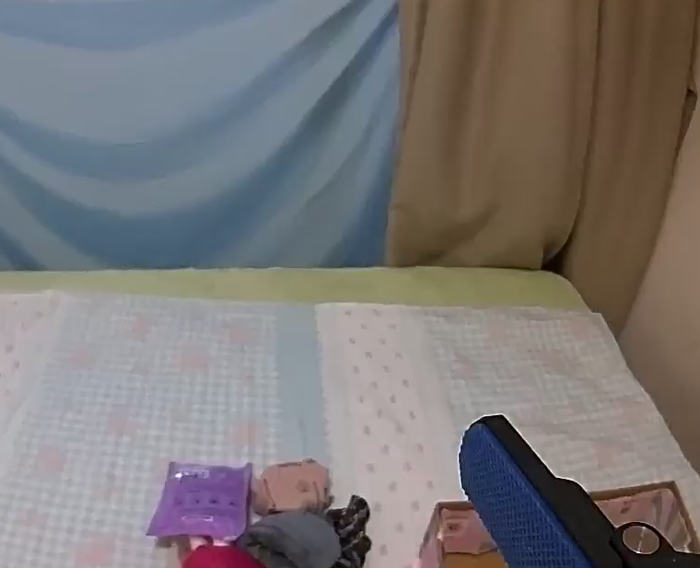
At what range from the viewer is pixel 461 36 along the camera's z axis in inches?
32.13

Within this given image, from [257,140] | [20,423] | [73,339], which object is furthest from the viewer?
[257,140]

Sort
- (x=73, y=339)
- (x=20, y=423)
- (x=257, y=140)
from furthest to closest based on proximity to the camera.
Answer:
(x=257, y=140)
(x=73, y=339)
(x=20, y=423)

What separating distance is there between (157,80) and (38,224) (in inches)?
14.83

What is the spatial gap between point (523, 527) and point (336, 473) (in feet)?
2.087

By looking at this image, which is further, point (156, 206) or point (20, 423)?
point (156, 206)

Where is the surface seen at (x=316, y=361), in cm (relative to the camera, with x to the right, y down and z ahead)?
(-5.2, 12.3, 89.3)

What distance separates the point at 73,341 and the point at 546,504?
0.909 m

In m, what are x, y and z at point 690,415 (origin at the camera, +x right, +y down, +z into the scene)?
(0.620, 0.224, 0.848)

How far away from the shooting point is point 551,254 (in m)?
0.999

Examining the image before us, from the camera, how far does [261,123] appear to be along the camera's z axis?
990mm

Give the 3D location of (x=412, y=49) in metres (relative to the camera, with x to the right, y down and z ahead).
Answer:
(0.113, -0.372, 0.846)

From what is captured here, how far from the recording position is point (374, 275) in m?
1.070

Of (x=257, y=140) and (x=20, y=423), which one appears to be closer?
(x=20, y=423)

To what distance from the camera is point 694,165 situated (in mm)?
842

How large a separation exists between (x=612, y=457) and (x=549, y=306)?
0.349 meters

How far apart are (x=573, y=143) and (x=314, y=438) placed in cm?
62.5

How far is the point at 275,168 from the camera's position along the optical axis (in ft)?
3.386

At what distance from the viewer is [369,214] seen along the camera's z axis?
43.65 inches

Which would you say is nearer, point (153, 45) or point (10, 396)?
point (10, 396)

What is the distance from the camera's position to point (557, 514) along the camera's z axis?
8.8cm

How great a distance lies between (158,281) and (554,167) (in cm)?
75.4

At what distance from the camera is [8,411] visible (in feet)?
2.270
